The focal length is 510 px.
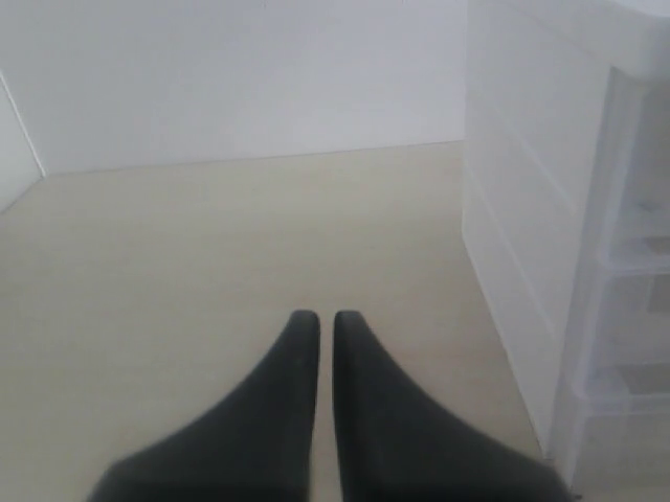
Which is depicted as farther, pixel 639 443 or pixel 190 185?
pixel 190 185

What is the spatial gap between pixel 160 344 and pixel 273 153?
35.1cm

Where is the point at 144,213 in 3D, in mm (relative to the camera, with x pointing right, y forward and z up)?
(-215, 591, 16)

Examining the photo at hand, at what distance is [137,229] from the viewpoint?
0.56 m

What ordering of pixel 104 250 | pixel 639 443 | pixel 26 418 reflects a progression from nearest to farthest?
pixel 639 443, pixel 26 418, pixel 104 250

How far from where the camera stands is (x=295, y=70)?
63.3 centimetres

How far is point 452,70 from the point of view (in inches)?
24.75

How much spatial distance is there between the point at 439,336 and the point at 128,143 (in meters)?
0.51

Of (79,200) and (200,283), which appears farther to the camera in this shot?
(79,200)

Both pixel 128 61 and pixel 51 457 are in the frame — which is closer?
pixel 51 457

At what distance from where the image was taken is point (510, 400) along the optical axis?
1.045 feet

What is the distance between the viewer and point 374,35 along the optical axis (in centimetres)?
61.0

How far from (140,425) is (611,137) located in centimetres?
31.2

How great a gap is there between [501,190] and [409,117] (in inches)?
13.89

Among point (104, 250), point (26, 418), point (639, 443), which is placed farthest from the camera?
point (104, 250)

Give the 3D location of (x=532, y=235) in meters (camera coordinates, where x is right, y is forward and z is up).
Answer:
(0.105, 0.274, -0.004)

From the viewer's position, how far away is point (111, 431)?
1.094ft

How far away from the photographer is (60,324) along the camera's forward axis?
0.44 metres

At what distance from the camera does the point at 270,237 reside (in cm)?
51.4

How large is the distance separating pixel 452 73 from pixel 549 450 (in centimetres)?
46.6

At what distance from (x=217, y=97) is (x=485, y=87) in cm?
40.2

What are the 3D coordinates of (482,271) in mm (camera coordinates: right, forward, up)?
(117, 404, -34)

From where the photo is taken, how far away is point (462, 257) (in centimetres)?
44.8
